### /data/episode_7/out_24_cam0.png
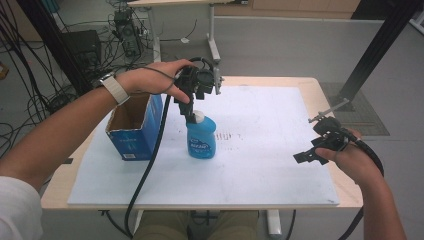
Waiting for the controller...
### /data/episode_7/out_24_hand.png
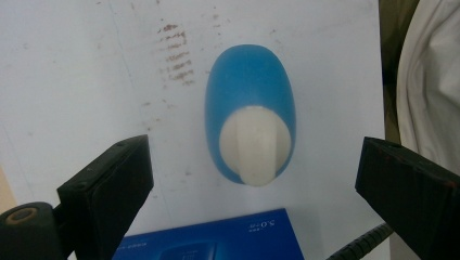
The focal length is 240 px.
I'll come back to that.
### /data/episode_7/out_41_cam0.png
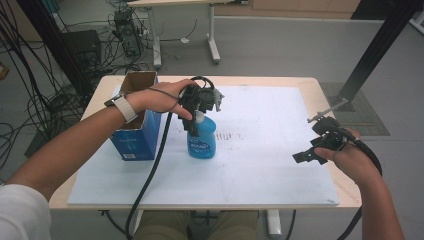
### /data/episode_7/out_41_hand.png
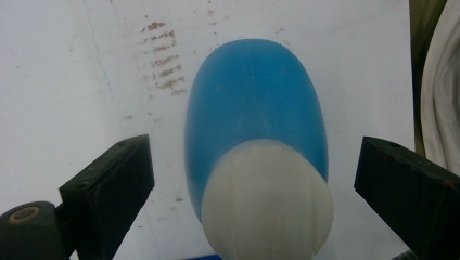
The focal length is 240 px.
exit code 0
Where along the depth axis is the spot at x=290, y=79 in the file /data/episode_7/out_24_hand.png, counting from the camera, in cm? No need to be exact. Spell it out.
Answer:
Twenty-eight centimetres
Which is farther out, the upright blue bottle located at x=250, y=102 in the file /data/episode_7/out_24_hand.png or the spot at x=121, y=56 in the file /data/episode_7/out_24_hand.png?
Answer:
The spot at x=121, y=56 in the file /data/episode_7/out_24_hand.png
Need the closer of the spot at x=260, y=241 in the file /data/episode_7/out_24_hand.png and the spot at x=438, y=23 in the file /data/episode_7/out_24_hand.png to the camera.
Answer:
The spot at x=260, y=241 in the file /data/episode_7/out_24_hand.png
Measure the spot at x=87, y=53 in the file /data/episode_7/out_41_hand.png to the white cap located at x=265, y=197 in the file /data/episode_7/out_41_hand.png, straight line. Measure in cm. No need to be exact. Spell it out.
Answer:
Twenty-five centimetres
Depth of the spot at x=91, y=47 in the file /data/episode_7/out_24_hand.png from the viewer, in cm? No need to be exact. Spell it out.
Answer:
Twenty-seven centimetres
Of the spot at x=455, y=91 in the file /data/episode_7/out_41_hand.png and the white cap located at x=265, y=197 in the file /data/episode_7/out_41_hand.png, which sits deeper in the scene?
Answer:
The spot at x=455, y=91 in the file /data/episode_7/out_41_hand.png
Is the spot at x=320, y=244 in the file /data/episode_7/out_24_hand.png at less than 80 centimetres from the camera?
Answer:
Yep
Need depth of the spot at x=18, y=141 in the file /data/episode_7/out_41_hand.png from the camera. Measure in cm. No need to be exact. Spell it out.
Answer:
Twenty-four centimetres
